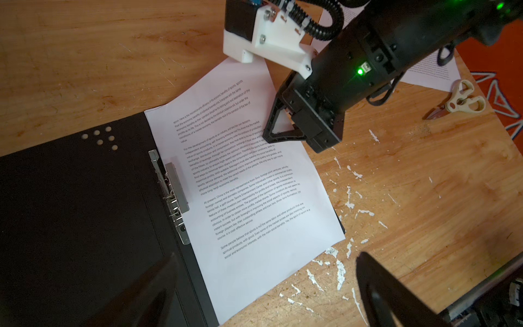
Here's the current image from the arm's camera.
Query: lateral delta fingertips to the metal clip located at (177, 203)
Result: 122 mm to the left
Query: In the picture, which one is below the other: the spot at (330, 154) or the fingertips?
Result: the fingertips
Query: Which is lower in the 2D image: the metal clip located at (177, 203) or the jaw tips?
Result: the jaw tips
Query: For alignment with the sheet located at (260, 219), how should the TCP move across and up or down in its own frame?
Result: 4 mm to the left and 118 mm down
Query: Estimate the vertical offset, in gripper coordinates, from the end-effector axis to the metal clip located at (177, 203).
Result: 83 mm down
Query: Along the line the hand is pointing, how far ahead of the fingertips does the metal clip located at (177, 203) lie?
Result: 146 mm
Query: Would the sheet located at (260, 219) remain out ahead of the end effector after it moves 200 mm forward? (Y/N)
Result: N
